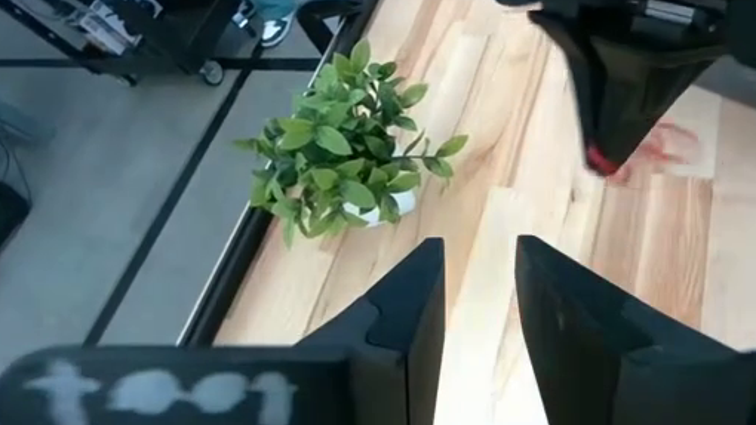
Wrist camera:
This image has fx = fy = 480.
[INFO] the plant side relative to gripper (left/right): left
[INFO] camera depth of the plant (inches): 13
